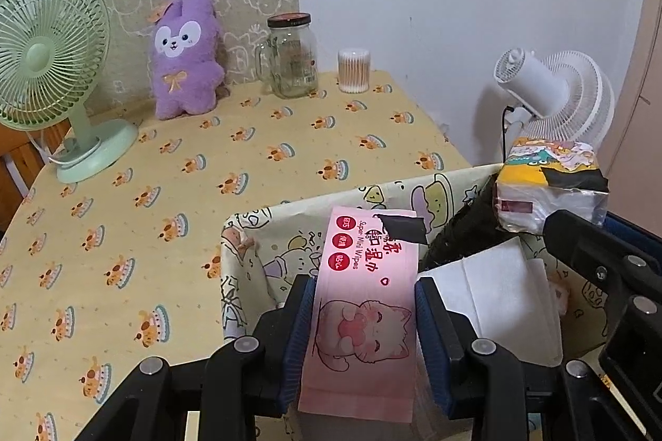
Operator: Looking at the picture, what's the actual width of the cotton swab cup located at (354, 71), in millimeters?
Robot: around 57 mm
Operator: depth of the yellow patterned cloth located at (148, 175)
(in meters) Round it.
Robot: around 0.36 m
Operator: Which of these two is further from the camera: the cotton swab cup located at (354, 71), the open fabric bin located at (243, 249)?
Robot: the cotton swab cup
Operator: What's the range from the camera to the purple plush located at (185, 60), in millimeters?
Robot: around 437 mm
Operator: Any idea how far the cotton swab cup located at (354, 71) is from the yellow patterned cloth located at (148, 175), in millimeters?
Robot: around 366 mm
